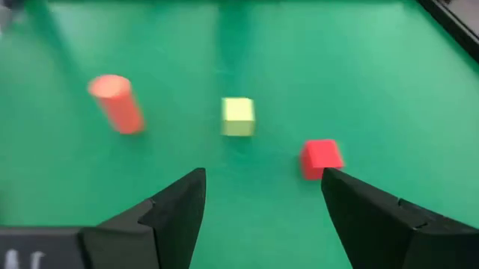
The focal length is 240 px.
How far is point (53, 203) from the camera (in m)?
0.218
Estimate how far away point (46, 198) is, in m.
0.220
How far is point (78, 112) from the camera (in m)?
0.275
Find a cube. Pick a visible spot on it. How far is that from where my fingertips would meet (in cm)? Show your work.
Where the fingertips would meet: at (265, 177), depth ≈ 10.9 cm
Cube: at (238, 110), depth ≈ 25.1 cm
Forward = object depth - fingertip depth = 25.1 - 10.9 = 14.2 cm
Right of the fingertips ≈ -1.4 cm
Down from the fingertips ≈ -4.4 cm
Total distance = √(forward² + right² + down²) = √(14.2² + (-1.4)² + (-4.4)²) = 14.9 cm
